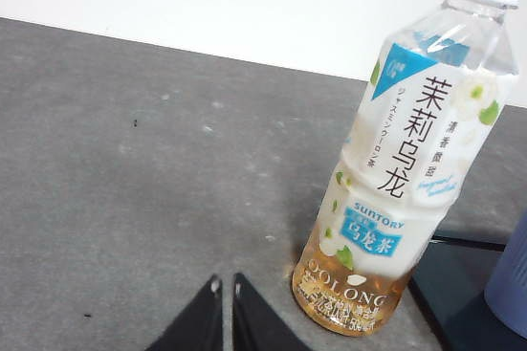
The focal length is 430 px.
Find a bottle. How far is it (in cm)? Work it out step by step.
Pixel: (445, 73)
Edge pixels: (358, 111), (469, 164)
Size in pixels = sqrt((469 - 358)^2 + (164 - 111)^2) = 123 px
Actual size: about 5.7 cm
Depth = focal length * actual size / size in pixels = 430 * 5.7 / 123 = 19.9 cm
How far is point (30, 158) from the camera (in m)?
0.363
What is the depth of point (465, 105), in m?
0.191
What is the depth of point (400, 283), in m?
0.248
